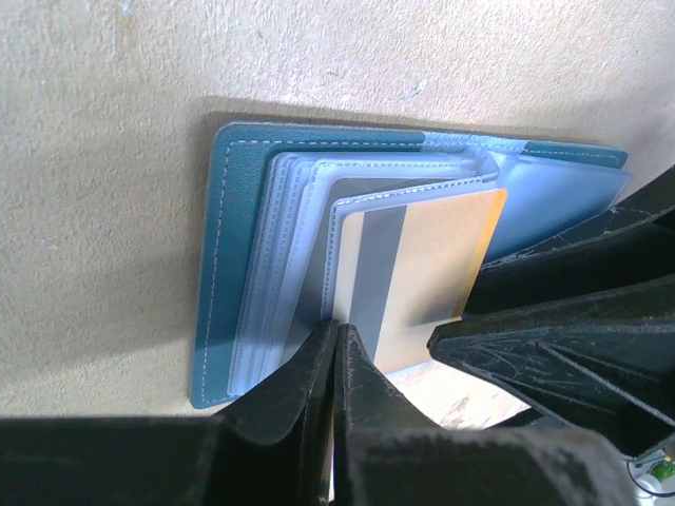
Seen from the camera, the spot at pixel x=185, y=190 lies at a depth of 0.112 m.
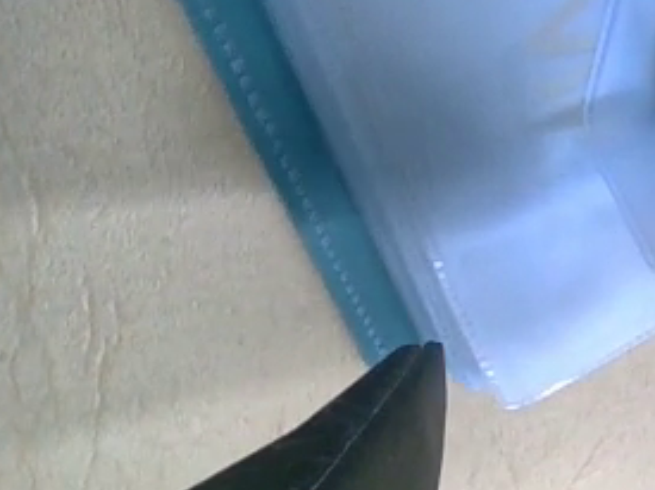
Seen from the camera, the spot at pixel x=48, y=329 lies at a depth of 0.187 m.
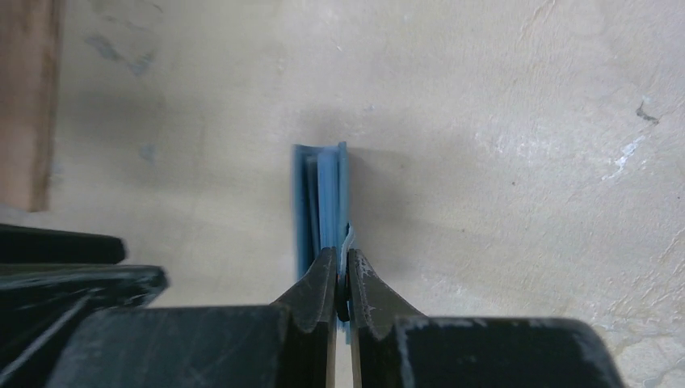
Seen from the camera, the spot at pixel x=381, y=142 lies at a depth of 0.233 m.
